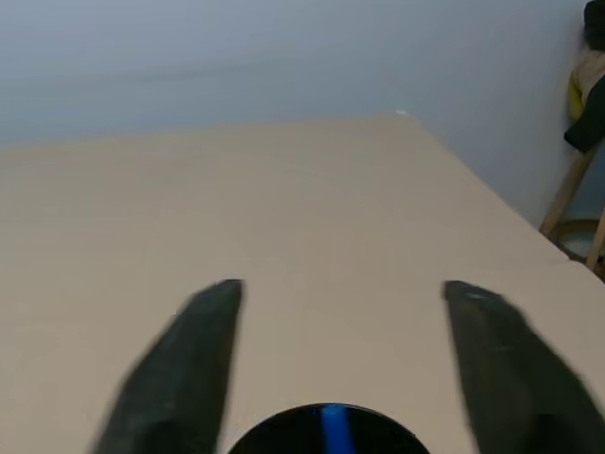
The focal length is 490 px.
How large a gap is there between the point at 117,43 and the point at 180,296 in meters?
1.111

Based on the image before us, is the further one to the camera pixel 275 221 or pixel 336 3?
pixel 336 3

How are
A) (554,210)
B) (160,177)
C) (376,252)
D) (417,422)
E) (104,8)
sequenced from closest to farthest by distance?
(417,422), (376,252), (160,177), (104,8), (554,210)

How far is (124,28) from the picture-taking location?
133.3 cm

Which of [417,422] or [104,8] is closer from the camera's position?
[417,422]

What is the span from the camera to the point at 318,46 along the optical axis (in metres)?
1.400

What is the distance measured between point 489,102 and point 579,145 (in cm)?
34.3

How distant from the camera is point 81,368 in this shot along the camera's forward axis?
392mm

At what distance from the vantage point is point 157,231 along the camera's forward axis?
60.5cm

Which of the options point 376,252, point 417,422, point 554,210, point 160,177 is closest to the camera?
point 417,422

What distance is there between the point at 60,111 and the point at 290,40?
0.695m

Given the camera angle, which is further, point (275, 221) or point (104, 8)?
point (104, 8)

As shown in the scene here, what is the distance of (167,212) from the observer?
654mm

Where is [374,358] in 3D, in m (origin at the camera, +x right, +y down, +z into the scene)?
(0.058, 0.106, 0.389)

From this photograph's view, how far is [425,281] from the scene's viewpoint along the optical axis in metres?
0.483

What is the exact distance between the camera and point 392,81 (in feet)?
4.804

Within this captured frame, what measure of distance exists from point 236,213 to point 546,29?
122.8cm

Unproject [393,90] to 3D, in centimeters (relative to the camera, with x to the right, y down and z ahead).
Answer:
(26.9, -40.1, 147.6)

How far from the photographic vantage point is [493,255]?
52.1 cm

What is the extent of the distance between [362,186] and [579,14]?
1.120 m

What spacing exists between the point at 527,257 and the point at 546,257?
0.79 inches

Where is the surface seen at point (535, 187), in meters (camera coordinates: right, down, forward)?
(0.781, -0.130, 1.662)

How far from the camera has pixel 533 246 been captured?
1.749 feet
